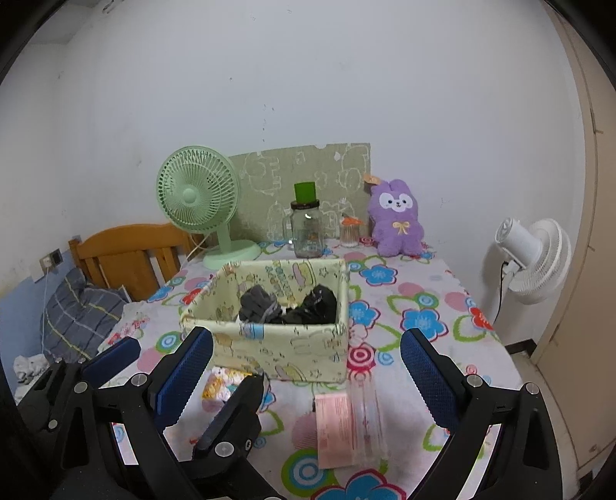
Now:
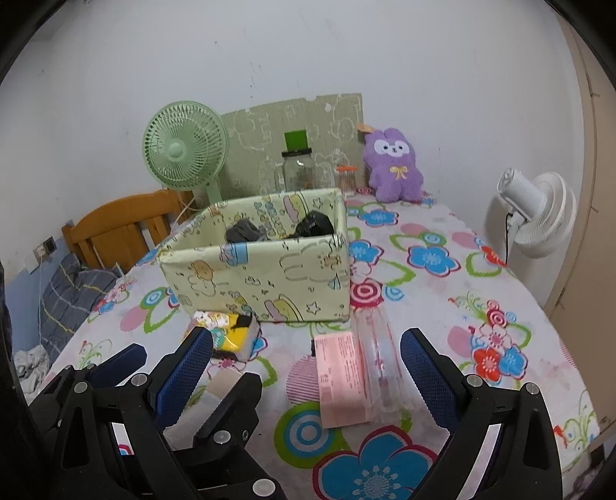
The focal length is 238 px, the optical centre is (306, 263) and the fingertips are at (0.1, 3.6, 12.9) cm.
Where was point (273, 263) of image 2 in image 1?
[285, 342]
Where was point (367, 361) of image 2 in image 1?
[356, 420]
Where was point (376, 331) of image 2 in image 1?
[365, 396]
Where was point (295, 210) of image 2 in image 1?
[302, 276]
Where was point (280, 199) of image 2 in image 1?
[290, 265]
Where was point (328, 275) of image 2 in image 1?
[329, 353]
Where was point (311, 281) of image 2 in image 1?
[315, 355]
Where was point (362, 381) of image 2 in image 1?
[351, 436]
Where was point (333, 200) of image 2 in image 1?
[338, 272]
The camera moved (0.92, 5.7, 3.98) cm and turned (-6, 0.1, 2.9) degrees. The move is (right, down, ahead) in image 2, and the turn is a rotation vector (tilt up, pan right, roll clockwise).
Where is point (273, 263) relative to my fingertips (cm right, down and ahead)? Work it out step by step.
Match in image 1: (285, 342)
Lens distortion: too large to triangulate
Estimated depth ≈ 20.1 cm
Right of the camera = (x - centre x) × depth / focal length = (273 - 306) × 20.1 / 238 = -2.8 cm
Down from the camera = (y - centre y) × depth / focal length = (263 - 263) × 20.1 / 238 = 0.0 cm
Offset = (right, down, depth) - fingertips = (-2.8, 0.0, 20.1) - (0.1, 3.6, 12.9) = (-2.9, -3.6, 7.2) cm
If I closed now, would that point be between the fingertips? no
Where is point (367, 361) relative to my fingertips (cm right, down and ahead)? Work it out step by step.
Match in image 1: (356, 420)
Lens distortion: too large to triangulate
Estimated depth ≈ 18.3 cm
Right of the camera ≈ 5.2 cm
Down from the camera ≈ 8.2 cm
Offset = (right, down, depth) - fingertips = (5.2, 8.2, 18.3) - (0.1, 3.6, 12.9) = (5.1, 4.6, 5.4) cm
If I closed now, would that point be between the fingertips? no
